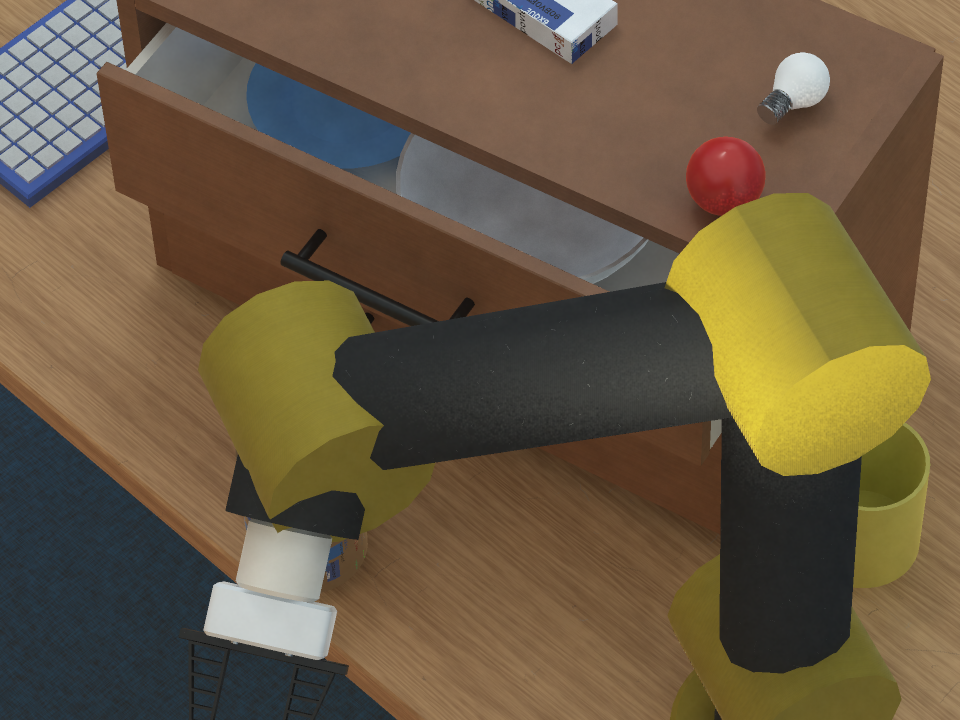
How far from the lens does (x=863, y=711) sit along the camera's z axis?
228.2 centimetres

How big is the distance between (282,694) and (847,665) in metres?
1.08

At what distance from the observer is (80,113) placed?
107.74 inches

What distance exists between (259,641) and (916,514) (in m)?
0.52

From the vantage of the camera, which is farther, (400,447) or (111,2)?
(111,2)

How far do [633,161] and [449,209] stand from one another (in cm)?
19.3

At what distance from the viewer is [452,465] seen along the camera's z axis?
2555mm

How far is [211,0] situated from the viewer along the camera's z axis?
2.41 m

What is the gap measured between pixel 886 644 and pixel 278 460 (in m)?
0.54

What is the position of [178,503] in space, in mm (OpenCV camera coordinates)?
(-213, 101, 2541)

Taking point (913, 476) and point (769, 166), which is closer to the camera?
point (769, 166)

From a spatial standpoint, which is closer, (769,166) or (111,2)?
(769,166)

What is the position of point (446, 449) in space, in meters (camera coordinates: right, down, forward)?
(-0.020, 0.053, 2.113)

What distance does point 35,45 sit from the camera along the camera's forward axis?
9.130ft

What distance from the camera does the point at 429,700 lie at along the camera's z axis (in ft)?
8.00

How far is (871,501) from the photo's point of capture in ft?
8.28

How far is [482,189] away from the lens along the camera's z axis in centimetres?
248.8
